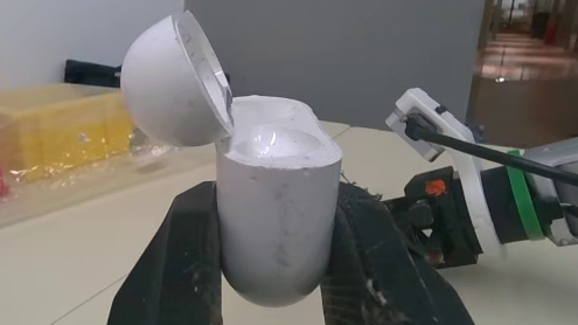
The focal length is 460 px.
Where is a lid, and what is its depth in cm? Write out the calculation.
Location: (173, 80)
Edge pixels: (150, 26), (198, 145)
Apparent size = √((198 − 150)² + (145 − 26)²) = 128 px
Real size ≈ 2.0 cm
Depth = focal length × real size ÷ apparent size = 460 × 2.0 ÷ 128 = 7.2 cm
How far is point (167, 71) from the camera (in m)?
0.069
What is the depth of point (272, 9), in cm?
83.9
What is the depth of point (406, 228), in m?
0.292
